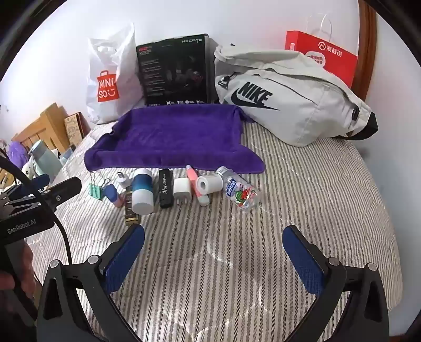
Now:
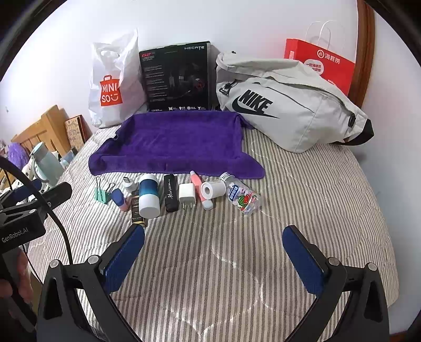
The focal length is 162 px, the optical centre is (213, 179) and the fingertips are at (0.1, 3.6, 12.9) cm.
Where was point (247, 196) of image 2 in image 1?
[245, 191]
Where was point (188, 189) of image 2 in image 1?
[183, 183]
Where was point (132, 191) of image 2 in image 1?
[126, 187]
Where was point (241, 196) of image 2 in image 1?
[239, 191]
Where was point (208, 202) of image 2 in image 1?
[204, 198]
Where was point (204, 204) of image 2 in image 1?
[200, 200]
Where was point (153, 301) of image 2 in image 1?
[145, 301]
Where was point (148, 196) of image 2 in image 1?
[141, 191]
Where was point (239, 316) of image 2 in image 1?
[235, 320]
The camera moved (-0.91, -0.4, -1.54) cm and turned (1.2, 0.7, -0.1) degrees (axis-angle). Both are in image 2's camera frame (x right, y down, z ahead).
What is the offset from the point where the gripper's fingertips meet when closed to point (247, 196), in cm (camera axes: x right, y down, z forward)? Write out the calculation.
In image 1: (245, 191)
Lens distortion: small
Corrected for the turn = (245, 191) rotated by (-1.2, -0.7, 0.1) degrees = (243, 194)
Shift in x = 243 − 247 = -4 px, too small to triangulate
Depth ≈ 24.5 cm
Right of the camera = (x − centre x) × depth / focal length = (247 − 213) × 24.5 / 162 = 5.1 cm
Down from the camera = (y − centre y) × depth / focal length = (196 − 179) × 24.5 / 162 = 2.6 cm
Offset = (right, down, depth) − fingertips = (5.1, 2.6, 24.5) − (0.1, 3.6, 12.9) = (5.0, -1.0, 11.6) cm
Would the fingertips close on that exact spot? no
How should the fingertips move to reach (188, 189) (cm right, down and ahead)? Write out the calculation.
In image 1: (183, 183)
Lens distortion: small
Corrected for the turn = (183, 183) rotated by (-1.2, -0.7, 0.1) degrees = (181, 186)
Shift in x = 181 − 188 = -7 px, too small to triangulate
Depth ≈ 26.7 cm
Right of the camera ≈ -4.3 cm
Down from the camera ≈ 1.6 cm
Offset = (right, down, depth) − fingertips = (-4.3, 1.6, 26.7) − (0.1, 3.6, 12.9) = (-4.4, -2.0, 13.8) cm
Would the fingertips close on that exact spot? no
